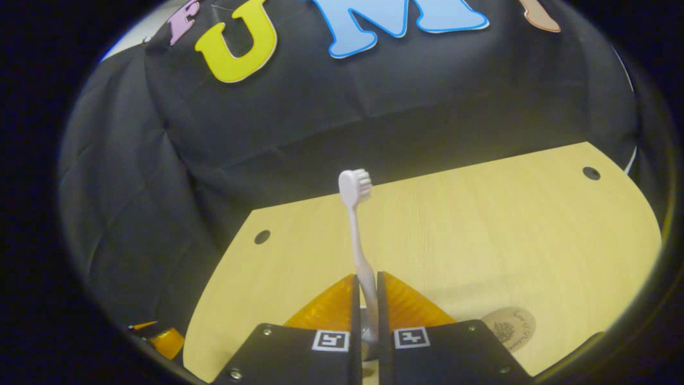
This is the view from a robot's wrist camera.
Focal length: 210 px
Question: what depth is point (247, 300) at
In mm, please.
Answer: Roughly 371 mm.

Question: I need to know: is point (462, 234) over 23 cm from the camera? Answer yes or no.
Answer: Yes.

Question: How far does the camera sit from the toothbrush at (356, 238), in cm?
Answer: The toothbrush at (356, 238) sits about 15.1 cm away.

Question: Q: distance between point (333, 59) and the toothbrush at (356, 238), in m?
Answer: Estimated: 0.485 m.

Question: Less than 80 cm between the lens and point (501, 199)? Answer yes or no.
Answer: Yes.

